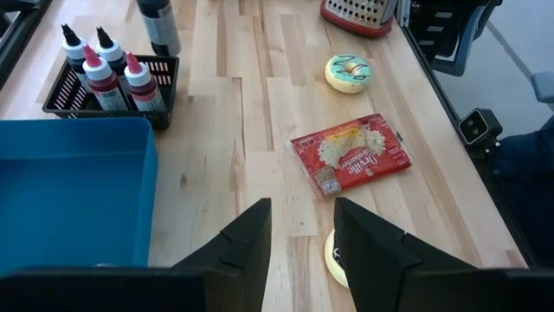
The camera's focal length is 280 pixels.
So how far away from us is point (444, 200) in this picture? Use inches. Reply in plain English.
Roughly 15.8 in.

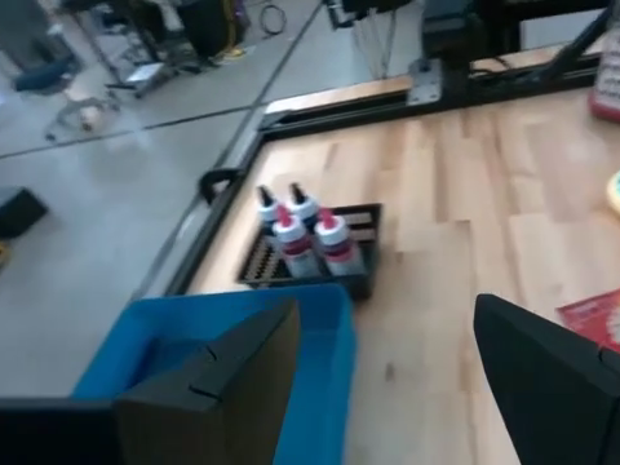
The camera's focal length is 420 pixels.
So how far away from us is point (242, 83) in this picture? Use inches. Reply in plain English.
Roughly 153.6 in.

